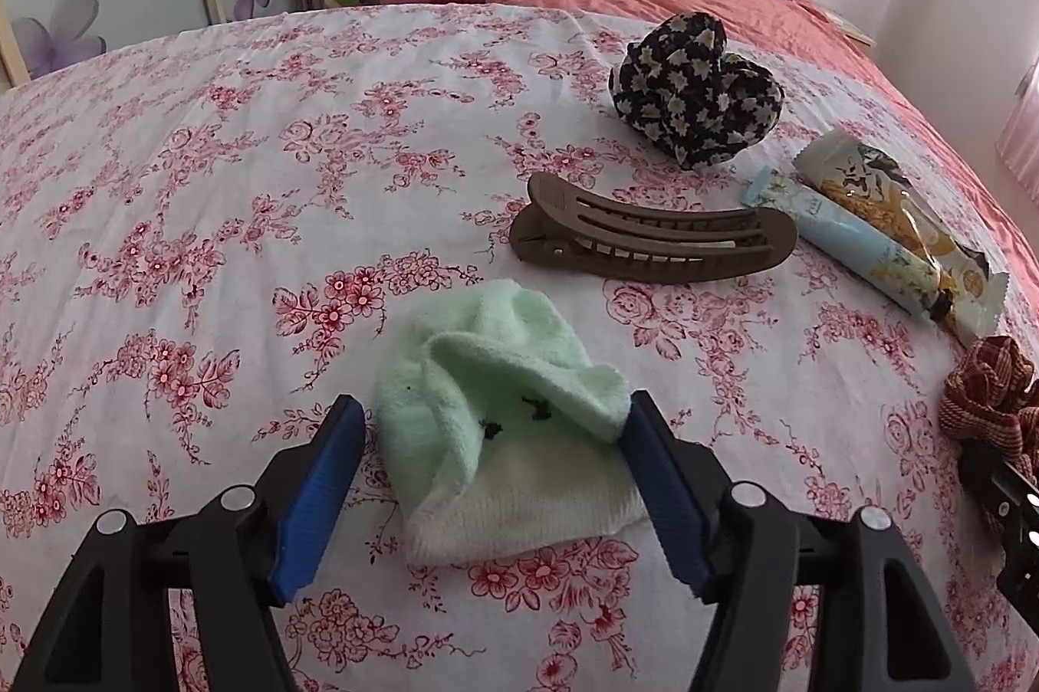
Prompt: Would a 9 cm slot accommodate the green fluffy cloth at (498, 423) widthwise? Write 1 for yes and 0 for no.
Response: 1

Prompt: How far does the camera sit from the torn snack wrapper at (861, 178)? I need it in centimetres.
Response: The camera is 19.1 cm from the torn snack wrapper at (861, 178).

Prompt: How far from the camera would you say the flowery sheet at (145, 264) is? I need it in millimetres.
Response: Approximately 154 mm.

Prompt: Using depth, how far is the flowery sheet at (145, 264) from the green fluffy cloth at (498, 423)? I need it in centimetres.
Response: It's about 15.4 cm.

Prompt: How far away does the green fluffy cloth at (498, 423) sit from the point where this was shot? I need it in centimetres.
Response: The green fluffy cloth at (498, 423) sits about 11.1 cm away.

